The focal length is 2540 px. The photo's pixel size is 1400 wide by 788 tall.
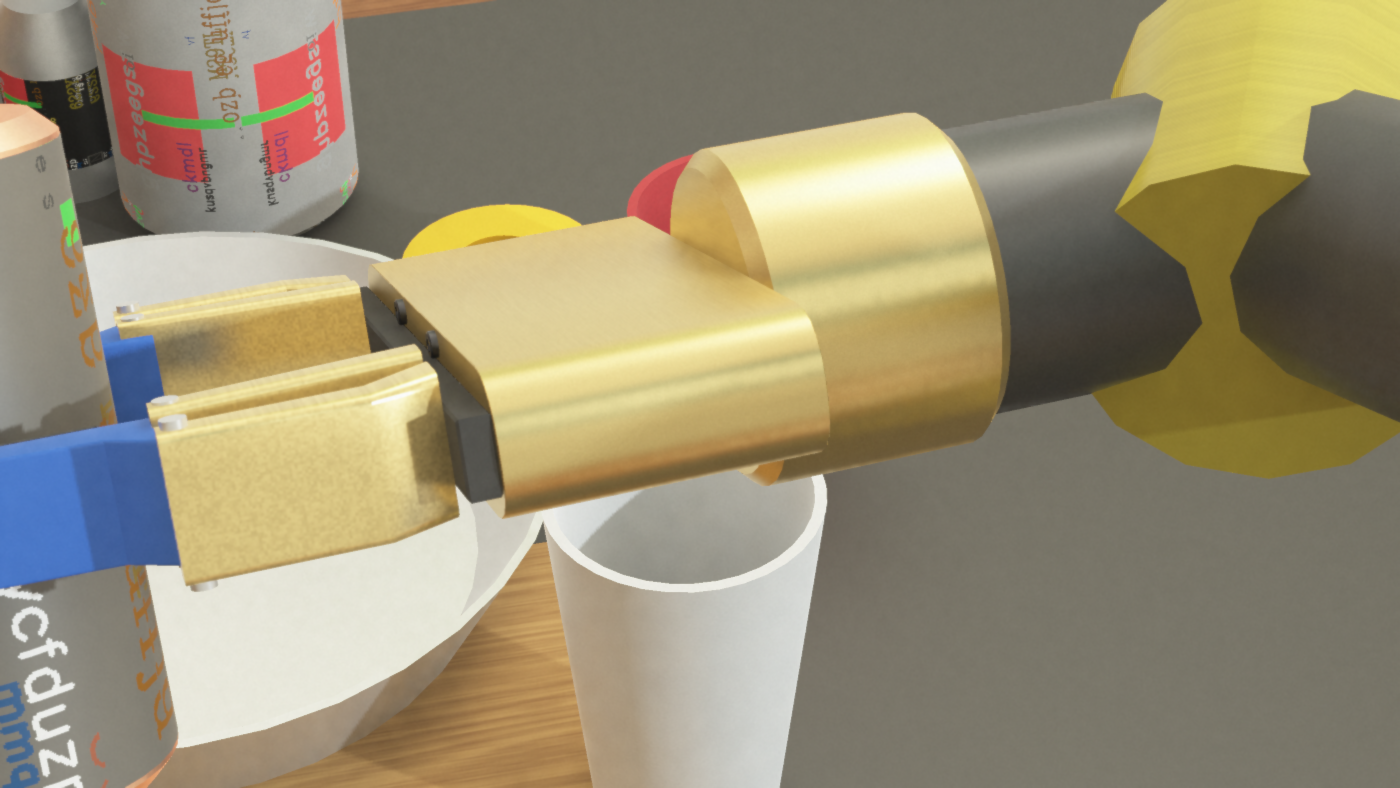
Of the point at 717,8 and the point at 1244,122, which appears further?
the point at 717,8

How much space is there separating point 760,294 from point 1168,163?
0.087 metres

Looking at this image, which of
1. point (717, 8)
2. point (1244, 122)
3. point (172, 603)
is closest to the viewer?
point (1244, 122)

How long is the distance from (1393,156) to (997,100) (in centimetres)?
56.5

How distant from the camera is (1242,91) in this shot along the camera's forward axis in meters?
0.483

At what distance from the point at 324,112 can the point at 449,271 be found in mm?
426

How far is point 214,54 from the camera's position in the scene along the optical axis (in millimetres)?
870

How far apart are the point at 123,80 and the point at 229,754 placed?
29.6cm

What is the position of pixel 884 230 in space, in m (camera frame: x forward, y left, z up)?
(0.461, -0.033, 0.030)

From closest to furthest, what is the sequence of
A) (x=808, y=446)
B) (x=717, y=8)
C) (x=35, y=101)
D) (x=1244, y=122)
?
(x=808, y=446) < (x=1244, y=122) < (x=35, y=101) < (x=717, y=8)

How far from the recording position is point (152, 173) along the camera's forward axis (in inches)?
35.74

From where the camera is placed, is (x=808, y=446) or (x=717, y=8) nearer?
(x=808, y=446)

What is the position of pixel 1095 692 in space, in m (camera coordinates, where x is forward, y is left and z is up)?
(0.752, -0.117, -0.088)

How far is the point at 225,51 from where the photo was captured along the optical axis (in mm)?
870

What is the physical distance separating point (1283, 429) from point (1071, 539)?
31.1 centimetres

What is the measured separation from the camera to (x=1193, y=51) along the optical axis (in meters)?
0.504

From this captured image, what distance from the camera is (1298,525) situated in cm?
80.9

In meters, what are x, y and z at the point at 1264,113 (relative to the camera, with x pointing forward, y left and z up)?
(0.476, -0.106, 0.052)

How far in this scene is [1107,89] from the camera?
39.86 inches

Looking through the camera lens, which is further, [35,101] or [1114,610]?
[35,101]

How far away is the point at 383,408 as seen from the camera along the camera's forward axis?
1.348ft

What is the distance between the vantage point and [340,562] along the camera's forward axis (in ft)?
2.591

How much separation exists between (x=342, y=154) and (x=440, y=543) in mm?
197
